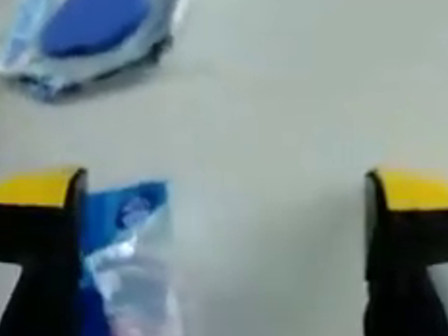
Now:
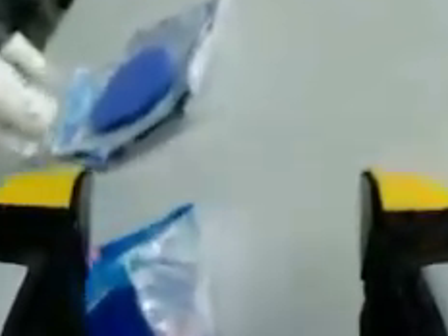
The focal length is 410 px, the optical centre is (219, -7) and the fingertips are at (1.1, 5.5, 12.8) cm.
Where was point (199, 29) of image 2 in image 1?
out of view
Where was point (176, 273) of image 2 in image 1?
[148, 273]
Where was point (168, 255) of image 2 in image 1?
[140, 255]
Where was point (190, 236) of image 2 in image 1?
[164, 230]
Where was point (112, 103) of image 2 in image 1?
[70, 26]
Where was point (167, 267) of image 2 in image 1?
[138, 268]
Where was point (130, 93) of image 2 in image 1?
[93, 19]
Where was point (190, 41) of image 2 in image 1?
out of view
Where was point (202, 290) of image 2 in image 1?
[174, 291]
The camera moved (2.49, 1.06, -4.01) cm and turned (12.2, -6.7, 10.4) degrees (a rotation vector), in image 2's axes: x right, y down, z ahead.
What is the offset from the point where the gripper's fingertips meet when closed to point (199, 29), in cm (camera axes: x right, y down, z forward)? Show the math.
In image 1: out of view, so can't triangulate
Depth by eye ≈ 30.5 cm
Right of the camera = (x - centre x) * depth / focal length = (199 - 219) * 30.5 / 410 = -1.5 cm
Down from the camera = (y - centre y) * depth / focal length = (29 - (-7)) * 30.5 / 410 = 2.7 cm
From the fingertips = (right, down, depth) - fingertips = (-1.5, 2.7, 30.5) - (1.1, 5.5, 12.8) = (-2.6, -2.8, 17.7) cm
If I closed now, would that point be between the fingertips? no
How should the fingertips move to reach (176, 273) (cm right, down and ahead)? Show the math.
In image 1: (148, 273)
Lens distortion: large, but it has little effect on this depth
Corrected for the turn = (148, 273) rotated by (-12.2, 6.7, -10.4) degrees = (258, 428)
Disparity in y = 428 - 273 = 155 px
Pixels from centre = 428 - (-7) = 435 px
Depth = (focal length * move down - pixels from centre * move ahead) / disparity = (410 * 1.06 - 435 * (-4.01)) / 155 = (434.6 - (-1744.35)) / 155 = 2178.95 / 155 = 14.1 cm
Right of the camera ≈ -1.8 cm
Down from the camera ≈ 11.6 cm
From the fingertips = (right, down, depth) - fingertips = (-1.8, 11.6, 14.1) - (1.1, 5.5, 12.8) = (-2.9, 6.1, 1.3) cm
If I closed now, would that point be between the fingertips? no
